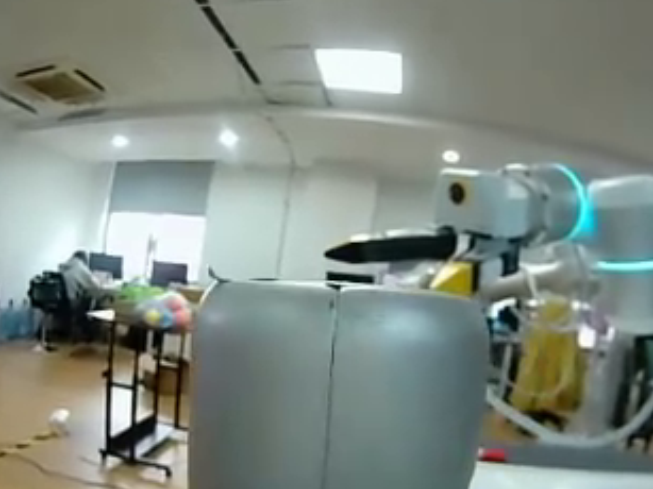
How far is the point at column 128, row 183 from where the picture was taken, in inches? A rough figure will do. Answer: 204
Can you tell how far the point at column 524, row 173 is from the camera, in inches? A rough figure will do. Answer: 18
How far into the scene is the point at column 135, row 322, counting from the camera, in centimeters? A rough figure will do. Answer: 188
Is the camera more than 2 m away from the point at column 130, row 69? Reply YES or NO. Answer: YES.
